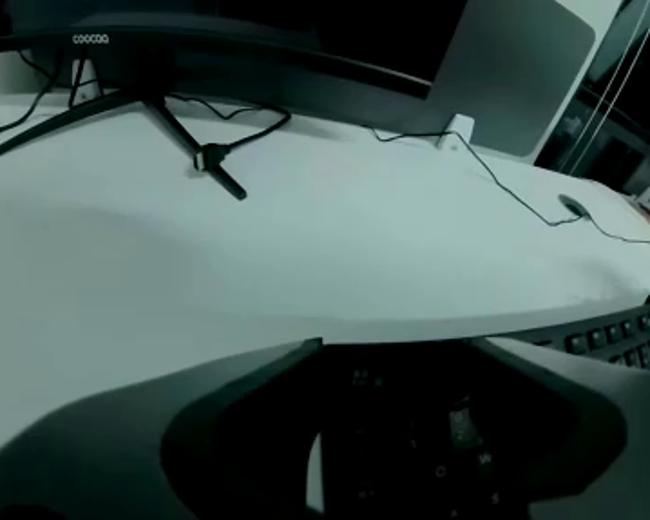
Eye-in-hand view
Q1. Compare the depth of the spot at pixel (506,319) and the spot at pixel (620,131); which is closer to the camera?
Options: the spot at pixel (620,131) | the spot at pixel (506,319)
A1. the spot at pixel (506,319)

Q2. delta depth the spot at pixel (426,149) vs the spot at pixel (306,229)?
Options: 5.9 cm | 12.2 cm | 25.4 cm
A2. 12.2 cm

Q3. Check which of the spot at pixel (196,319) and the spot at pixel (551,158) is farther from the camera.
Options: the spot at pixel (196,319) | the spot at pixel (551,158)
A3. the spot at pixel (551,158)

